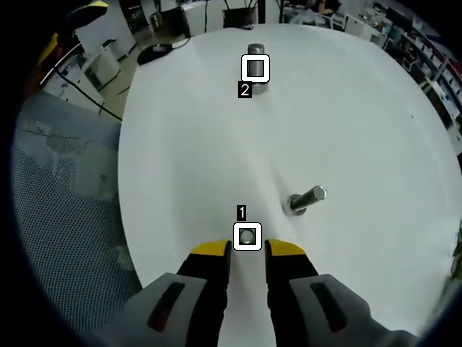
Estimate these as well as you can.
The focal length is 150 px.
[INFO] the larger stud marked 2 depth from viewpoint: 152 millimeters
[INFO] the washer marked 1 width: 19 millimeters
